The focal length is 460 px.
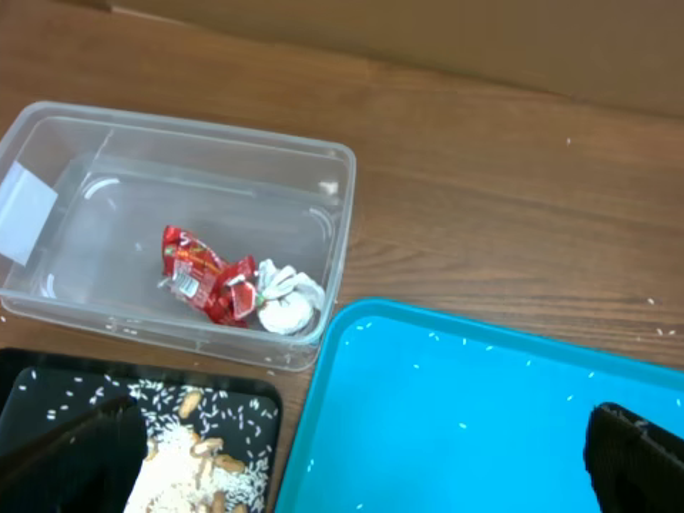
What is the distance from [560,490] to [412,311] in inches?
8.08

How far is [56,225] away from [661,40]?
2.206 ft

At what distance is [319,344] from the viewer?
0.44 metres

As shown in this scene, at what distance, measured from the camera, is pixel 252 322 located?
1.452ft

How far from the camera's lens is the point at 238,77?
23.35 inches

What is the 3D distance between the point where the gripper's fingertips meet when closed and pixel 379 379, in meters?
0.35

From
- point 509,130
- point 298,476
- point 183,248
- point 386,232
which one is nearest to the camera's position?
point 298,476

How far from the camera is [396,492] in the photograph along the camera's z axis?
39.9 cm

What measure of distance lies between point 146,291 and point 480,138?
41.2 cm

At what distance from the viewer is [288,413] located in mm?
430

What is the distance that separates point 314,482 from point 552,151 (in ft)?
1.47

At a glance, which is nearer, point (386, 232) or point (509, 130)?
point (386, 232)

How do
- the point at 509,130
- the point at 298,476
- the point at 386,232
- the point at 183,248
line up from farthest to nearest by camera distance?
the point at 509,130
the point at 386,232
the point at 183,248
the point at 298,476

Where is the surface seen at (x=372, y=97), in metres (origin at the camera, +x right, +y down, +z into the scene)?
(0.039, -0.198, 0.577)

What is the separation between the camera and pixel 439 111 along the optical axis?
22.32 inches

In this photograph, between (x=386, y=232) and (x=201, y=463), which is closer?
(x=201, y=463)

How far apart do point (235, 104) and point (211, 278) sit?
24.7 cm

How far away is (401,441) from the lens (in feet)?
1.36

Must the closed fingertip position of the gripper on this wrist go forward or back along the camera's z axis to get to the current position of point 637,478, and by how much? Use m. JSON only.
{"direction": "back", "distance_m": 0.019}

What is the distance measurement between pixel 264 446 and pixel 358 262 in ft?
0.65

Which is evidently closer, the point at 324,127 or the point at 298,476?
the point at 298,476

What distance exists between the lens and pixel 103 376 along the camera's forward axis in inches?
17.50

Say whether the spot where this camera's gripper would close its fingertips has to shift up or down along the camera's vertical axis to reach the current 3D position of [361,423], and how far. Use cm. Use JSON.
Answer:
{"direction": "down", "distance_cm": 11.9}

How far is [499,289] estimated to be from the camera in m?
0.47

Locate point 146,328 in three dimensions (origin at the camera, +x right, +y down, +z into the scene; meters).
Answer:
(-0.186, 0.069, 0.450)

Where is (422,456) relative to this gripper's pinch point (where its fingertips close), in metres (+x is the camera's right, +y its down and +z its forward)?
(0.068, 0.146, 0.315)

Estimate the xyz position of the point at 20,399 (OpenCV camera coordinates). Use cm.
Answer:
(-29.4, 13.2, 43.7)
